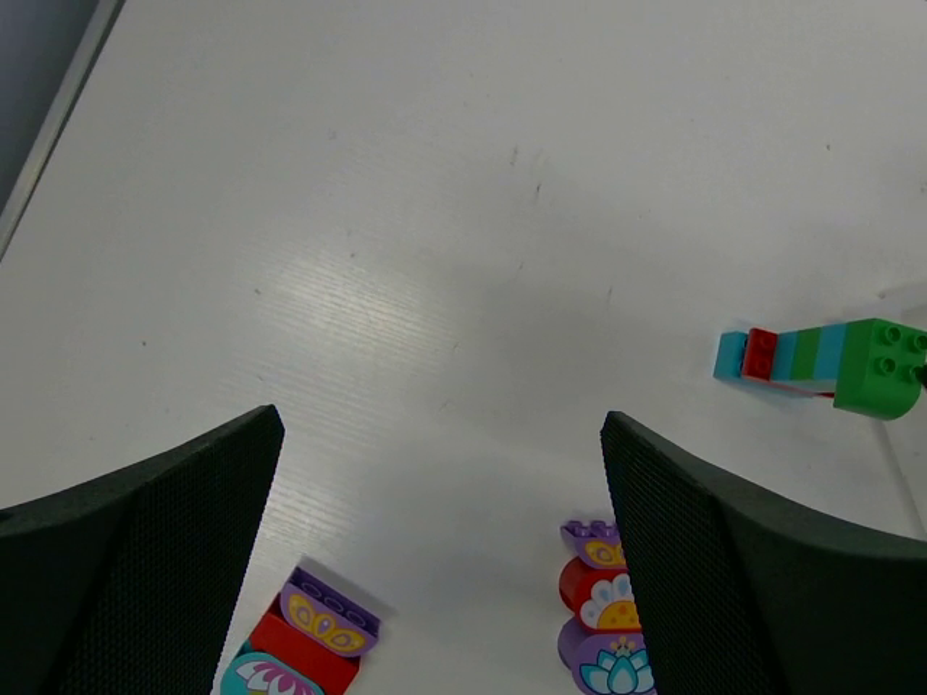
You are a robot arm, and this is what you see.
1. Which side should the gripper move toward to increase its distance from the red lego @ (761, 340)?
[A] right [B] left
B
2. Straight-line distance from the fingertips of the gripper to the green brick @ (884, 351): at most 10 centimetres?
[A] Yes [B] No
B
